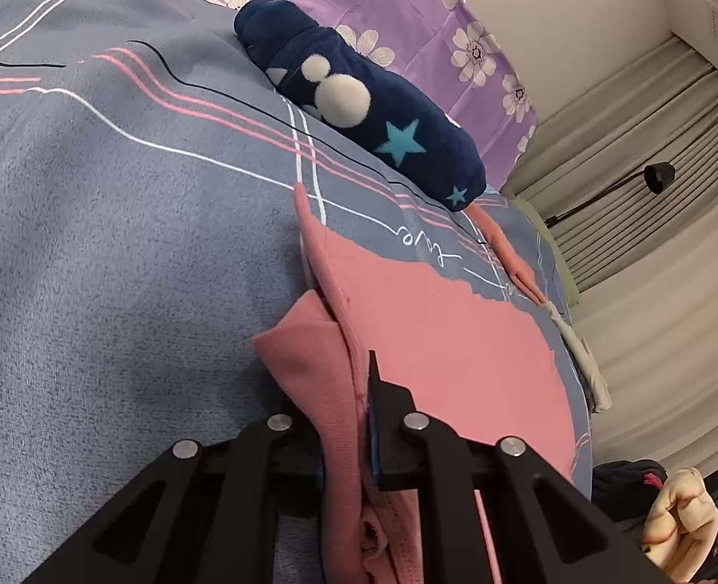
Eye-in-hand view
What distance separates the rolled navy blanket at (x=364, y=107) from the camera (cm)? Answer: 28.4
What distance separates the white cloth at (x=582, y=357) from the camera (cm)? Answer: 54.7
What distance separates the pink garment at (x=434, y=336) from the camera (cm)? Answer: 18.1
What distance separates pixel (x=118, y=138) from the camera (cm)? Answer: 9.3
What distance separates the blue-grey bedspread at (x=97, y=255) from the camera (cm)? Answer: 7.5
